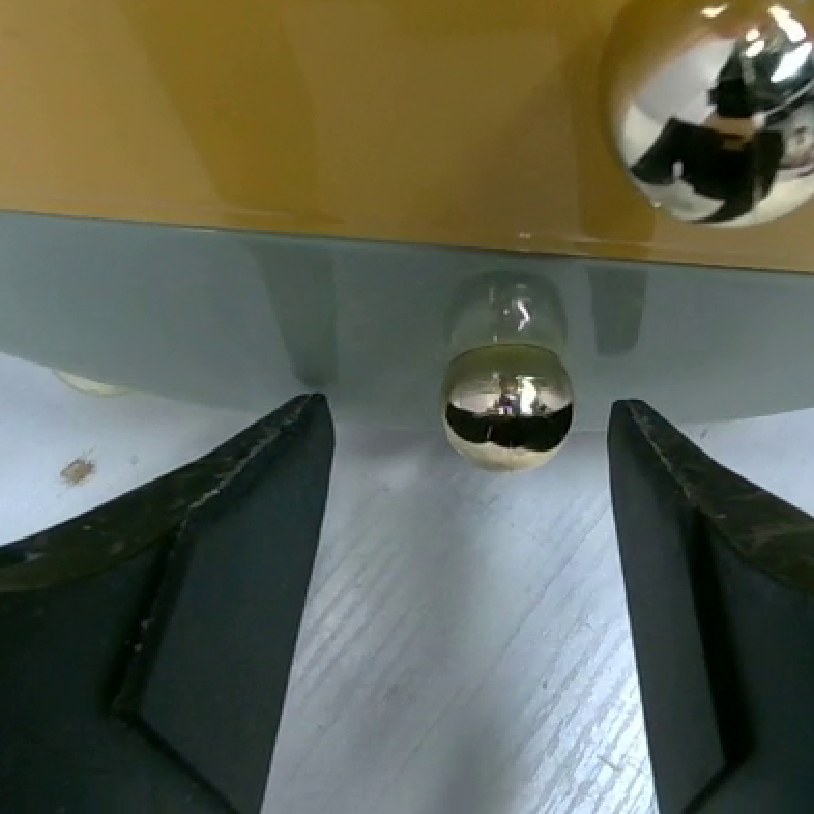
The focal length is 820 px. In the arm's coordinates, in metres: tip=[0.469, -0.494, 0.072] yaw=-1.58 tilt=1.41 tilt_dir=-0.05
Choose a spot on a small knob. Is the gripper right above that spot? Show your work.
Small knob: pixel (508, 404)
Spot straight below the gripper: (466, 416)
Offset right in the picture ≈ -0.001 m
Offset up in the picture ≈ -0.012 m
Picture right, in the arm's axes = (cos(yaw), sin(yaw)) = (cos(-1.58), sin(-1.58)) = (-0.009, -1.000)
Picture up, in the arm's axes = (-sin(yaw), cos(yaw)) = (1.000, -0.009)
Move = offset right × picture right + offset up × picture up = -0.001 × (-0.009, -1.000) + (-0.012) × (1.000, -0.009) = (-0.012, 0.001) m
Target = tip + move = (0.469, -0.494) + (-0.012, 0.001) = (0.457, -0.493) m
Distance to move = √((-0.012)² + 0.001²) = 0.012 m
Lined up (within 0.02 m)? 0.012 < 0.02, so yes
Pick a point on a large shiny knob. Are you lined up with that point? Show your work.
Large shiny knob: pixel (734, 90)
Spot straight below the gripper: (466, 416)
Offset right in the picture ≈ 0.002 m
Offset up in the picture ≈ -0.011 m (measured in the arm's xy plane; from this camera angle, the point appears above the landing spot)
Picture right, in the arm's axes = (cos(yaw), sin(yaw)) = (cos(-1.58), sin(-1.58)) = (-0.009, -1.000)
Picture up, in the arm's axes = (-sin(yaw), cos(yaw)) = (1.000, -0.009)
Move = offset right × picture right + offset up × picture up = 0.002 × (-0.009, -1.000) + (-0.011) × (1.000, -0.009) = (-0.011, -0.002) m
Target = tip + move = (0.469, -0.494) + (-0.011, -0.002) = (0.458, -0.496) m
Distance to move = √((-0.011)² + (-0.002)²) = 0.011 m
Lined up (within 0.02 m)? 0.011 < 0.02, so yes
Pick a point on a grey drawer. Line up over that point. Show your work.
Grey drawer: pixel (201, 307)
Spot straight below the gripper: (466, 416)
Offset right in the picture ≈ -0.044 m
Offset up in the picture ≈ -0.002 m
Picture right, in the arm's axes = (cos(yaw), sin(yaw)) = (cos(-1.58), sin(-1.58)) = (-0.009, -1.000)
Picture up, in the arm's axes = (-sin(yaw), cos(yaw)) = (1.000, -0.009)
Move = offset right × picture right + offset up × picture up = -0.044 × (-0.009, -1.000) + (-0.002) × (1.000, -0.009) = (-0.002, 0.044) m
Target = tip + move = (0.469, -0.494) + (-0.002, 0.044) = (0.467, -0.450) m
Distance to move = √((-0.002)² + 0.044²) = 0.044 m
Lined up already (within 0.02 m)? 0.044 ≥ 0.02, so no
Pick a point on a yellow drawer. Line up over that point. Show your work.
Yellow drawer: pixel (326, 27)
Spot straight below the gripper: (466, 416)
Offset right in the picture ≈ -0.030 m
Offset up in the picture ≈ -0.001 m
Picture right, in the arm's axes = (cos(yaw), sin(yaw)) = (cos(-1.58), sin(-1.58)) = (-0.009, -1.000)
Picture up, in the arm's axes = (-sin(yaw), cos(yaw)) = (1.000, -0.009)
Move = offset right × picture right + offset up × picture up = -0.030 × (-0.009, -1.000) + (-0.001) × (1.000, -0.009) = (-0.001, 0.030) m
Target = tip + move = (0.469, -0.494) + (-0.001, 0.030) = (0.468, -0.464) m
Distance to move = √((-0.001)² + 0.030²) = 0.030 m
Lined up already (within 0.02 m)? 0.030 ≥ 0.02, so no
